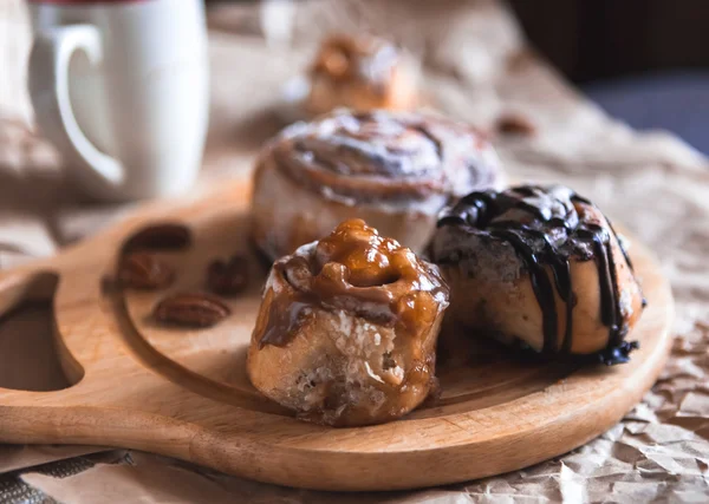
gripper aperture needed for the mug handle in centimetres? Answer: 3.3 cm
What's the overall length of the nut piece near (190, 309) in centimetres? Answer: 2.7 cm
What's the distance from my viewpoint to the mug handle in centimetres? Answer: 49.5 cm
